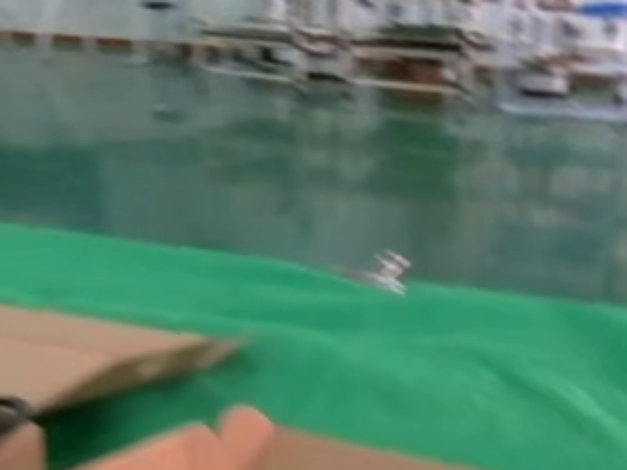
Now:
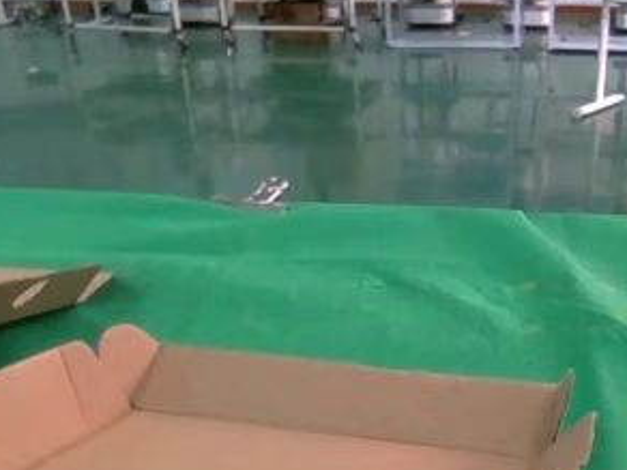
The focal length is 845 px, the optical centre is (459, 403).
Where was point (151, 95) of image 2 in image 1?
[266, 139]
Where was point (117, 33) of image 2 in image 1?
[242, 78]
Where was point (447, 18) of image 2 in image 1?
[559, 87]
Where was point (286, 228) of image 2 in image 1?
[404, 310]
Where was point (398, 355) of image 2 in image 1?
[511, 461]
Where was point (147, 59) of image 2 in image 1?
[267, 104]
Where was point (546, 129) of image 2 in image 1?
out of view
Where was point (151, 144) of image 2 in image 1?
[263, 187]
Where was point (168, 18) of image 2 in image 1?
[291, 68]
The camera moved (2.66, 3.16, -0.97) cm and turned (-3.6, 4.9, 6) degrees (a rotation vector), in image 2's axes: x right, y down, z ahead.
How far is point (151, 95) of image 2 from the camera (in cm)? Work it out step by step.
Same point in image 1: (266, 139)
Lens distortion: small
With the camera's turn undone = (266, 139) rotated by (3.6, -4.9, -6) degrees = (152, 99)
Shift in y = 99 - 95 = 4 px, too small to triangulate
Depth ≈ 368.3 cm
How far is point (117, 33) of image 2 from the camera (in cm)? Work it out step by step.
Same point in image 1: (242, 78)
Lens distortion: small
With the camera's turn undone = (242, 78) rotated by (3.6, -4.9, -6) degrees = (118, 35)
Shift in y = 35 - 33 = 2 px, too small to triangulate
Depth ≈ 474.3 cm
